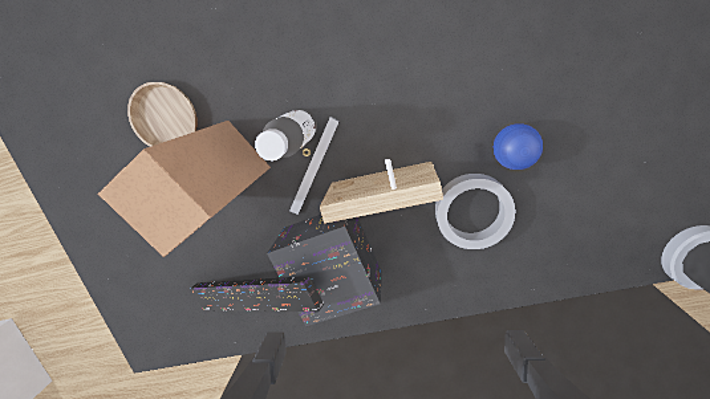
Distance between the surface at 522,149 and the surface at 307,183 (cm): 28.0
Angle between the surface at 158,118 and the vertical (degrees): 90
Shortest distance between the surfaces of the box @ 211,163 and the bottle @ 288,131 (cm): 5.2
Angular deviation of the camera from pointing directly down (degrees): 21
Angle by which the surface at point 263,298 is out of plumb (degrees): 66
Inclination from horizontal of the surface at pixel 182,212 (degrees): 0
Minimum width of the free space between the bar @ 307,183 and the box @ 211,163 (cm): 4.9
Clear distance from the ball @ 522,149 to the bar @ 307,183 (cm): 19.9
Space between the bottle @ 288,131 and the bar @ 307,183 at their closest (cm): 1.0
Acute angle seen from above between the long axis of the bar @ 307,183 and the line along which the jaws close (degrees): 64
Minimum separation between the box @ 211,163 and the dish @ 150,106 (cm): 1.1
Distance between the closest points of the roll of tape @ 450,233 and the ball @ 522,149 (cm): 2.4
